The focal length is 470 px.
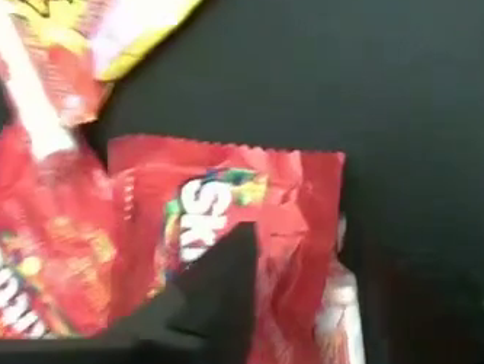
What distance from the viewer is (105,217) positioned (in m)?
0.14

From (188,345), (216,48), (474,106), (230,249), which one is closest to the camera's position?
(188,345)

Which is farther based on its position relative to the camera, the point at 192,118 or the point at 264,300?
the point at 192,118

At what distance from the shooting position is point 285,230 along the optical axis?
4.66 inches

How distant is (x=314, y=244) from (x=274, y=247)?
1.0 centimetres

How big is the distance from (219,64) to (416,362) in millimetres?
94

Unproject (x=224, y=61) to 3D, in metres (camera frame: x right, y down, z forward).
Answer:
(-0.005, -0.035, 0.135)

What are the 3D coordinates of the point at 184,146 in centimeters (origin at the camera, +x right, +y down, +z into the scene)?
(-1.6, -1.0, 13.6)

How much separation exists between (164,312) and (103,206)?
0.273ft

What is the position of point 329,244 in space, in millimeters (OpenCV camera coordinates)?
(22, 15, 116)

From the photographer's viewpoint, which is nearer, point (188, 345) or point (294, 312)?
point (188, 345)

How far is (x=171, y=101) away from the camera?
141 mm

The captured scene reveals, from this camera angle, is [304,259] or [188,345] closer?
[188,345]

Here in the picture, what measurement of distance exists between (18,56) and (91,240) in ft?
0.20

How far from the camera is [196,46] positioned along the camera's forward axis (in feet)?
0.45

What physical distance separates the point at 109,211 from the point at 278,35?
7.1cm

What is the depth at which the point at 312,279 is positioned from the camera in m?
0.12

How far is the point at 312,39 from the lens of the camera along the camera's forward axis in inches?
4.99

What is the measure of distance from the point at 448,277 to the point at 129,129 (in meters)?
0.10

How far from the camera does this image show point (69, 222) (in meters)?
0.15

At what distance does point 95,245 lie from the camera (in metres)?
0.15

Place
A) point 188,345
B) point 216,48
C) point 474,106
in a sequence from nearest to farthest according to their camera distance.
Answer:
1. point 188,345
2. point 474,106
3. point 216,48

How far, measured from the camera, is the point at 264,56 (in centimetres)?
13.2
